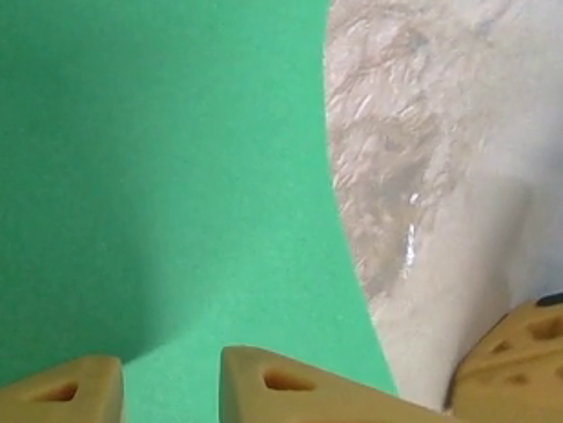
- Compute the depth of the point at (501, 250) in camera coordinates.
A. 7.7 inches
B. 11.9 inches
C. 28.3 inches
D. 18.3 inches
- A. 7.7 inches
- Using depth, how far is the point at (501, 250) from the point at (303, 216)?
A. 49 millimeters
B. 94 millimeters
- B. 94 millimeters
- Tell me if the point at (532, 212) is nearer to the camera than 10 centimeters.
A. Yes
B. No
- B. No
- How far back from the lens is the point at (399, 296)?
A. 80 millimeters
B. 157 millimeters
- B. 157 millimeters
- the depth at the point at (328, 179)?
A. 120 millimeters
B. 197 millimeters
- A. 120 millimeters
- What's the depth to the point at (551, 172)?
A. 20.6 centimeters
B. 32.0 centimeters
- A. 20.6 centimeters
